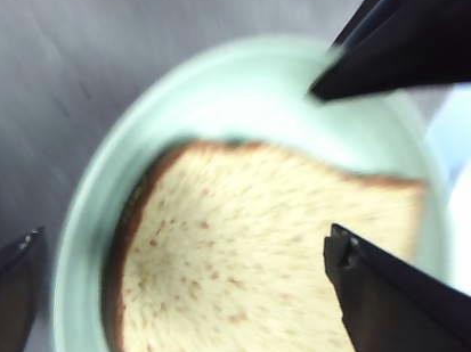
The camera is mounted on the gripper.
<question>Along the gripper's forward direction, how far do the fingertips have left to the bread seen at (259, 276) (cm)? A rough figure will do. Reply in plain English.</question>
<answer>For the fingertips to be even with the bread seen at (259, 276), the arm must advance 8 cm.</answer>
<question>Q: lateral offset of the bread seen at (259, 276) from the end effector's fingertips. Report lengths in cm. A rough figure will do. Reply in plain English.</question>
<answer>Measured left/right from the fingertips, the bread seen at (259, 276) sits 3 cm right.</answer>
<question>How much up-down offset separates the bread seen at (259, 276) from the TCP's approach line in the tool frame (cm)? A rough figure will do. Reply in plain English.</question>
<answer>Seen from the wrist camera, the bread seen at (259, 276) sits off the gripper axis vertically, at 6 cm down.</answer>
